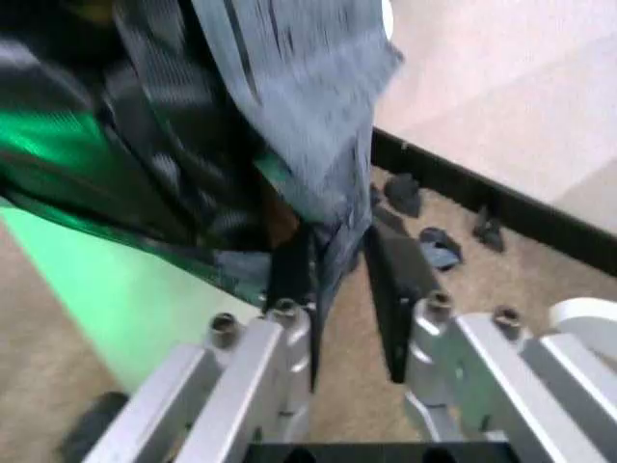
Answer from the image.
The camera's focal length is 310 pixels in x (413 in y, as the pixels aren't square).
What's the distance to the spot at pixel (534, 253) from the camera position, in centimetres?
50.8 cm
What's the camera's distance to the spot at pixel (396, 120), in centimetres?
52.2 cm
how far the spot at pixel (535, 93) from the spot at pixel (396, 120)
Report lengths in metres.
0.190 m
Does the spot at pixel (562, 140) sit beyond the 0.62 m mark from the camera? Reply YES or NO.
NO
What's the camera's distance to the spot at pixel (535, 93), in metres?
0.430 m
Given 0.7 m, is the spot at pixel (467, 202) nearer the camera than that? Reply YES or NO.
YES
